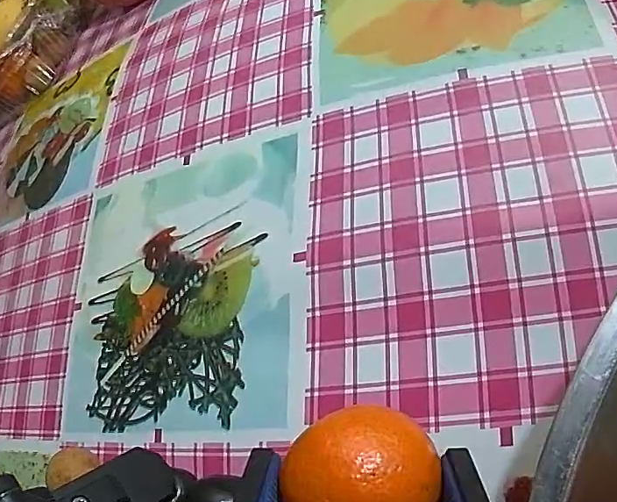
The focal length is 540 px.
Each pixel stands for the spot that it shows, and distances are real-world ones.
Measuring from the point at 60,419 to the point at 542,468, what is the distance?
0.661ft

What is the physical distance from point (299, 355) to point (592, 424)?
0.10m

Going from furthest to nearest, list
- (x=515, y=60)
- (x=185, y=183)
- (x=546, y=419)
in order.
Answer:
(x=185, y=183), (x=515, y=60), (x=546, y=419)

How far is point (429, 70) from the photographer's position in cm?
19.8

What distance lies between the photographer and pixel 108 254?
0.24 m

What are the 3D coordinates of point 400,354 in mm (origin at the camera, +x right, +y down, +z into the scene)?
(28, 31, 158)

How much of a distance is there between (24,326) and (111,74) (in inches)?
6.29

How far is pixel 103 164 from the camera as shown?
0.27m

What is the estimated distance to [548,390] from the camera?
13.4 cm

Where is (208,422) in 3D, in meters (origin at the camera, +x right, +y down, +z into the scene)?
(-0.036, 0.059, 0.179)

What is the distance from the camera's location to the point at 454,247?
163 mm

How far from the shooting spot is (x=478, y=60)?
0.19 metres

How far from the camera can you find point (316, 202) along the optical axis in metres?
0.20

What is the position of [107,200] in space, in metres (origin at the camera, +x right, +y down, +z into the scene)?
(-0.101, -0.027, 0.256)

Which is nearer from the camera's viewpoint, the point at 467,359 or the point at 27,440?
the point at 467,359

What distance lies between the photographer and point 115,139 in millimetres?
274

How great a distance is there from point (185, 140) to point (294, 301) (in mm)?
107

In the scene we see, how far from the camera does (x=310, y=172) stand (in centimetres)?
20.3

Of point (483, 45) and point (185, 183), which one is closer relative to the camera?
point (483, 45)

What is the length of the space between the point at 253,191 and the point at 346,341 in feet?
0.25

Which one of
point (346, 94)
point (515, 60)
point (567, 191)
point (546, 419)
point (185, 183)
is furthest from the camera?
point (185, 183)

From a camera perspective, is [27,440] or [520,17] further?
[27,440]

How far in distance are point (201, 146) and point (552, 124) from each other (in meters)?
0.15
